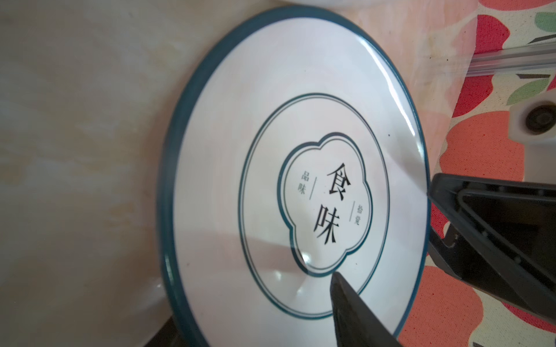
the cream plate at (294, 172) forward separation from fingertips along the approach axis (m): 0.023
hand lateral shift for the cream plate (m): right by 0.011
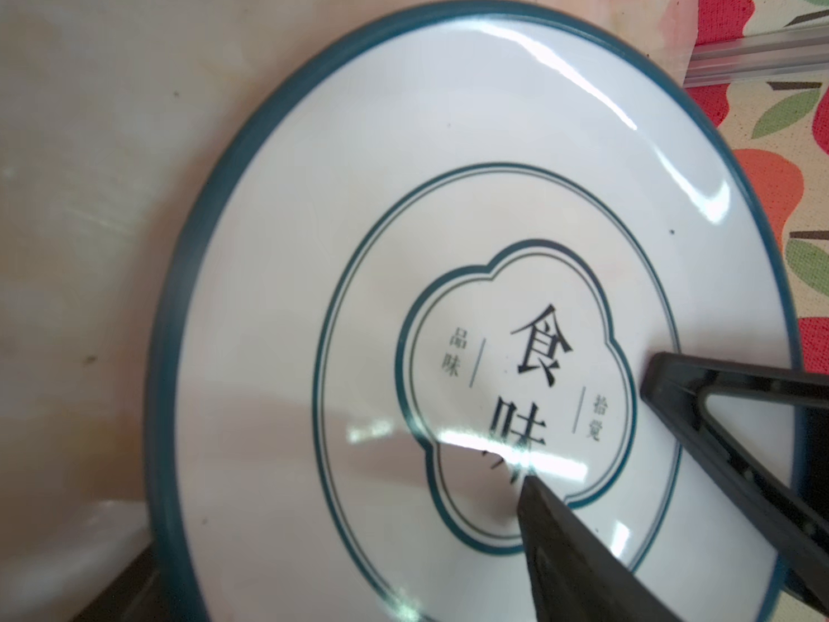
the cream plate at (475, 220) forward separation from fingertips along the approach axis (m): 0.038
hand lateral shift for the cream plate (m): right by 0.029
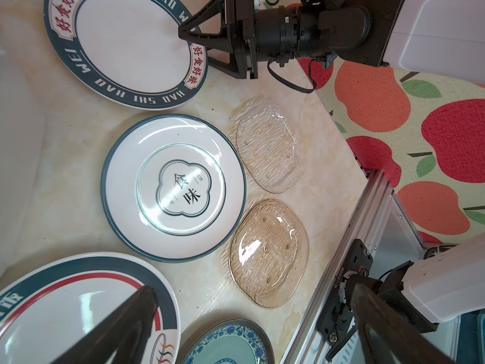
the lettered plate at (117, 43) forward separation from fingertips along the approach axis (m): 0.251
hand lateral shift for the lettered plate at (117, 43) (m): left by 0.173
